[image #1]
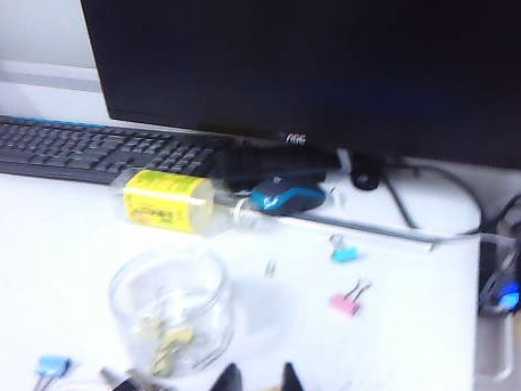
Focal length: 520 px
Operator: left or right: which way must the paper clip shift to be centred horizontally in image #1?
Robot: left
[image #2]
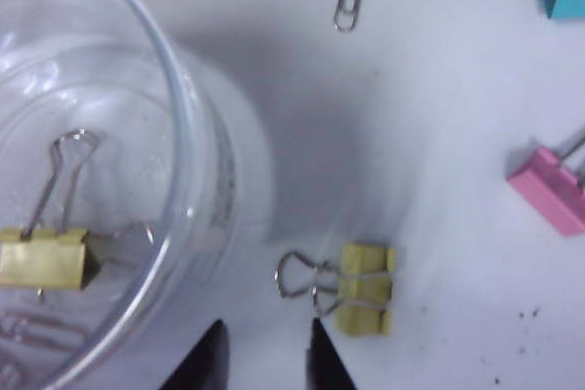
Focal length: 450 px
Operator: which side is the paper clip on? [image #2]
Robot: right
